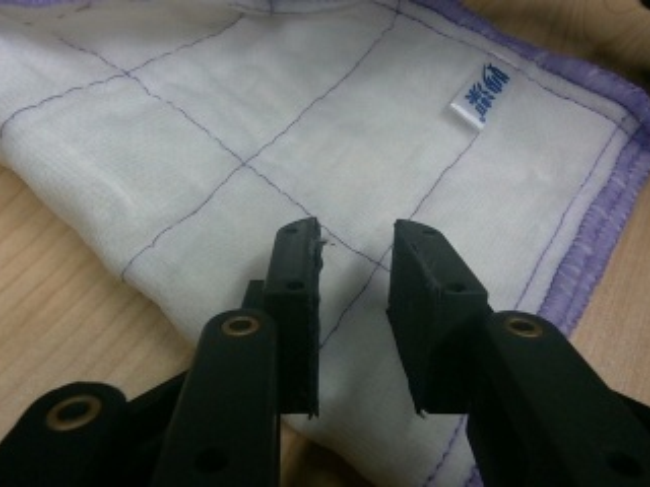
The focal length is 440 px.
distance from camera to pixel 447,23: 7 inches
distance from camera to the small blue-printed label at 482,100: 6 inches
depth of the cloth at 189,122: 5 inches
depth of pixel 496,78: 6 inches
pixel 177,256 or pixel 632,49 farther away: Pixel 632,49
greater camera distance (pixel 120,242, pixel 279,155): Pixel 279,155
